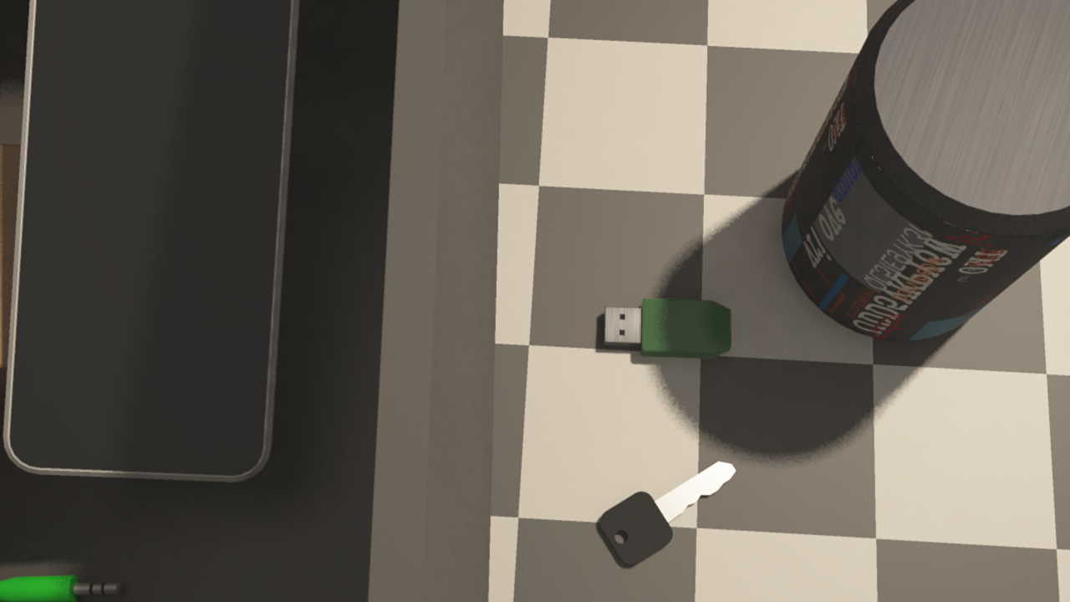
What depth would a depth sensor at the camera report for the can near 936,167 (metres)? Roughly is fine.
0.31 m
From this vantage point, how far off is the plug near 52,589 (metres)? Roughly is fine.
0.38 m
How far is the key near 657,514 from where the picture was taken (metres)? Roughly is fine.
0.39 m
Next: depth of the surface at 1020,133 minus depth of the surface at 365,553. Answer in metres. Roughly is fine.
-0.08 m
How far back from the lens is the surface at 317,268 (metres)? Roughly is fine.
0.42 m
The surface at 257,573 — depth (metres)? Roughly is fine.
0.39 m
